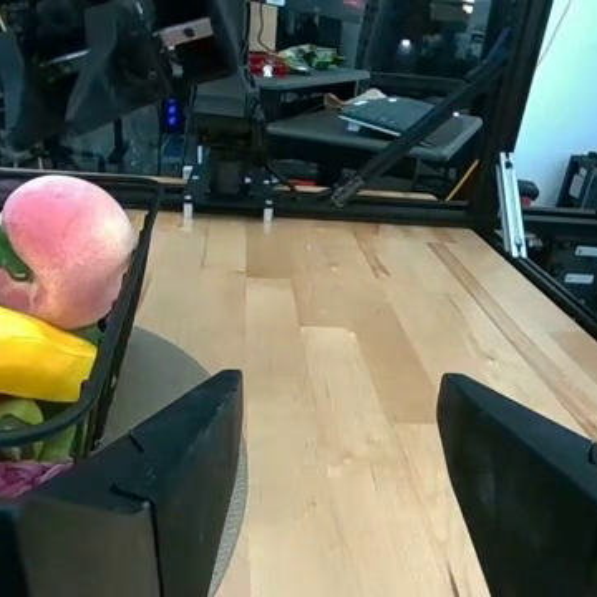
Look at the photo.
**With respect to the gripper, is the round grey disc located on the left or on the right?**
From what I can see, left.

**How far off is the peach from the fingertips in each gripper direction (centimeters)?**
It's 12.2 cm to the left, 0.4 cm up and 15.8 cm forward.

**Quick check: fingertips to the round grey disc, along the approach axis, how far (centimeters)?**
Around 27.9 cm forward.

